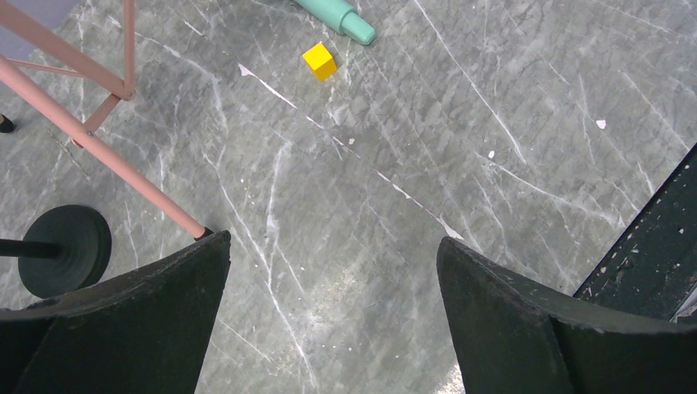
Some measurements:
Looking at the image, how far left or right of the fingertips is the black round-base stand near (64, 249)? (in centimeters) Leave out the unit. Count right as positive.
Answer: -31.3
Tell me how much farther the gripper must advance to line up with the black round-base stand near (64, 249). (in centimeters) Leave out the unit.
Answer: 12.1
